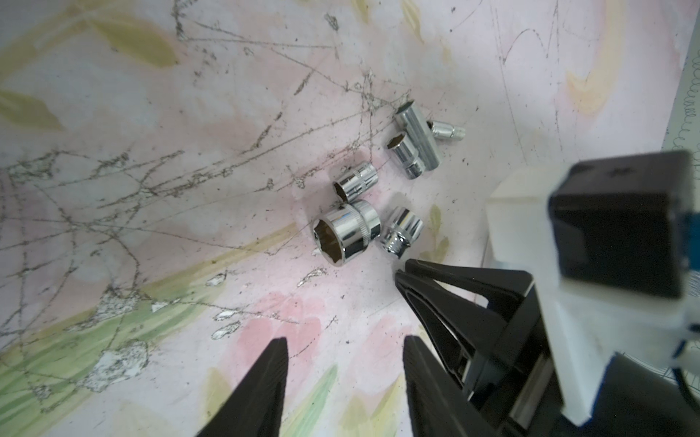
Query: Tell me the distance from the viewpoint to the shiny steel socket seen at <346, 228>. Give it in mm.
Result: About 136 millimeters
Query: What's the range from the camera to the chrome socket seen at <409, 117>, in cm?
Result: About 16 centimeters
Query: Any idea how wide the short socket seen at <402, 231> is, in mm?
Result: About 24 millimeters
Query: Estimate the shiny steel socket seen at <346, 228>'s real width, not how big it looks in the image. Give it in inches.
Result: About 1 inch
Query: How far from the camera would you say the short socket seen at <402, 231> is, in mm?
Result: About 179 millimeters
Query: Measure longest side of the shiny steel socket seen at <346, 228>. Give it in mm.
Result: About 42 millimeters
